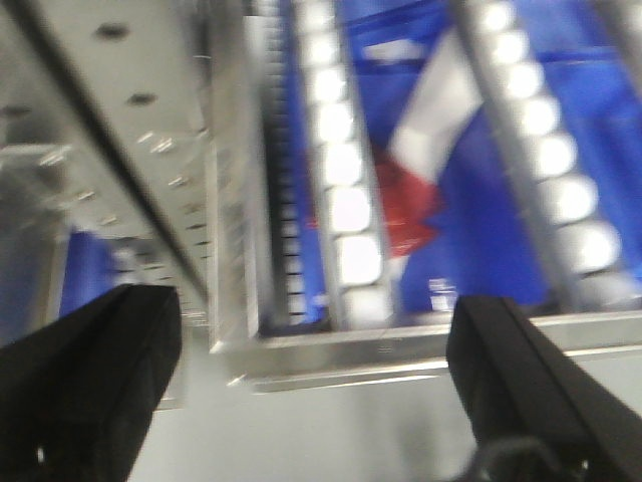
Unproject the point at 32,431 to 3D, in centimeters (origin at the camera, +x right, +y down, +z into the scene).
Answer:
(-4.3, 3.3, 7.7)

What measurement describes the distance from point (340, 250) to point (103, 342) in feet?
0.63

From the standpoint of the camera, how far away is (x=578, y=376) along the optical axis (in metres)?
0.09

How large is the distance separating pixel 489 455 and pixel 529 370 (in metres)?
0.02

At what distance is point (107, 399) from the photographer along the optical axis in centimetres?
8.6

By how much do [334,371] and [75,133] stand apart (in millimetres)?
184

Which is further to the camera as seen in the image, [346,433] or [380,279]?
[346,433]

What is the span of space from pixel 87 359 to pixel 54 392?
1.1 centimetres

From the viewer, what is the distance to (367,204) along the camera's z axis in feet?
0.99

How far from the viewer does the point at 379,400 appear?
41.07 inches

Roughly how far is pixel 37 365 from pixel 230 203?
0.19 m

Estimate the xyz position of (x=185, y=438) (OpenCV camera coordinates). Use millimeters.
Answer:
(-246, 430, 981)

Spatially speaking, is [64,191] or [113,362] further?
[64,191]

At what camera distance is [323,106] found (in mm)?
339

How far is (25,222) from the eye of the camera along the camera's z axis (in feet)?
1.00

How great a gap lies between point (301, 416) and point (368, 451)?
0.493 feet

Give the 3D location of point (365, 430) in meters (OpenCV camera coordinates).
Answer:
(0.112, 0.427, 1.011)

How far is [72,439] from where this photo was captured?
7.9 centimetres

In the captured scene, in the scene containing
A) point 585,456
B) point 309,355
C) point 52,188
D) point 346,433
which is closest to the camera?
point 585,456

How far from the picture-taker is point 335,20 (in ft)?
1.25

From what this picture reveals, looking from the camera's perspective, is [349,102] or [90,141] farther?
[349,102]

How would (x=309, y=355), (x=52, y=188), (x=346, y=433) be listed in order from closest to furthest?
(x=309, y=355) < (x=52, y=188) < (x=346, y=433)

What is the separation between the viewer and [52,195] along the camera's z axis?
1.011ft
